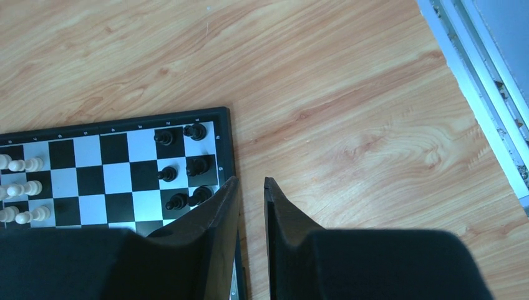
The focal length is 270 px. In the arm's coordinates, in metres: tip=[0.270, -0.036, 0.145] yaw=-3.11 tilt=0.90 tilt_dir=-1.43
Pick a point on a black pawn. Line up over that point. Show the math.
Black pawn: at (195, 131)
Going straight down, the gripper lands at: (273, 170)
Error right in the image ≈ -0.074 m
Error up in the image ≈ 0.038 m
Image right, in the arm's axes = (cos(yaw), sin(yaw)) = (cos(-3.11), sin(-3.11)) = (-1.000, -0.032)
Image up, in the arm's axes = (-sin(yaw), cos(yaw)) = (0.032, -1.000)
Move = error right × image right + error up × image up = -0.074 × (-1.000, -0.032) + 0.038 × (0.032, -1.000) = (0.075, -0.036) m
Goal = tip + move = (0.270, -0.036) + (0.075, -0.036) = (0.345, -0.072) m
Length of the move = √(0.075² + (-0.036)²) = 0.083 m
Lined up already (within 0.02 m)? 0.083 ≥ 0.02, so no
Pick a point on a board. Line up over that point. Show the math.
Board: at (105, 192)
Going straight down, the gripper lands at: (273, 170)
Error right in the image ≈ -0.180 m
Error up in the image ≈ -0.024 m
Image right, in the arm's axes = (cos(yaw), sin(yaw)) = (cos(-3.11), sin(-3.11)) = (-1.000, -0.032)
Image up, in the arm's axes = (-sin(yaw), cos(yaw)) = (0.032, -1.000)
Move = error right × image right + error up × image up = -0.180 × (-1.000, -0.032) + (-0.024) × (0.032, -1.000) = (0.179, 0.030) m
Goal = tip + move = (0.270, -0.036) + (0.179, 0.030) = (0.449, -0.006) m
Length of the move = √(0.179² + 0.030²) = 0.181 m
Lined up already (within 0.02 m)? 0.181 ≥ 0.02, so no
